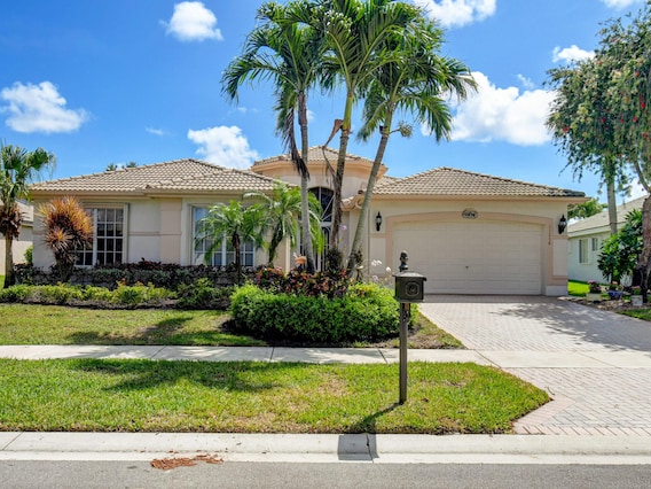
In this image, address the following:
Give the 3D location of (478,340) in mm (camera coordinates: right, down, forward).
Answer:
(3095, 1940, 8781)

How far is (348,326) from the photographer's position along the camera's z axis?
825 cm

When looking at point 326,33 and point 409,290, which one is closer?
point 409,290

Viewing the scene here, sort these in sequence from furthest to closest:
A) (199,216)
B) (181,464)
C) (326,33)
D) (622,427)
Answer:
(199,216) > (326,33) > (622,427) > (181,464)

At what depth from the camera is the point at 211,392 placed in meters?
5.17

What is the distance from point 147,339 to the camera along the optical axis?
801 cm

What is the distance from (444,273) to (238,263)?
7.99 m

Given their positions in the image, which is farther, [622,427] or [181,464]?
[622,427]

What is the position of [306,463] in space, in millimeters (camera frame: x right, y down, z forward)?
(-171, 1947, 3803)

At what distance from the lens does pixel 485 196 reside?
1565 cm

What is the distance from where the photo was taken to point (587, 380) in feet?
20.5

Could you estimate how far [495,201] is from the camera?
1595cm

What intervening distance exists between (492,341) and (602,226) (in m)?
19.3

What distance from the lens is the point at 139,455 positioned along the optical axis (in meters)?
3.85

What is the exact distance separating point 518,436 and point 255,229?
8557 millimetres

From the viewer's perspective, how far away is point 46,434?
161 inches

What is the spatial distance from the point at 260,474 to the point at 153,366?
3.30 meters

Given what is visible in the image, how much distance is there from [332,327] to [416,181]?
1011 centimetres

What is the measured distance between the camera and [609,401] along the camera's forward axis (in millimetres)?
5379

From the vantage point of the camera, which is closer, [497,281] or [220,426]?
[220,426]

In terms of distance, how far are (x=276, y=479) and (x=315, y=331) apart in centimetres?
469

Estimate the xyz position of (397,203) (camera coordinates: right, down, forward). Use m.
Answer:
(2.64, -1.51, 15.92)

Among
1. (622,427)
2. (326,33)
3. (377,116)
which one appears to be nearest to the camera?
(622,427)
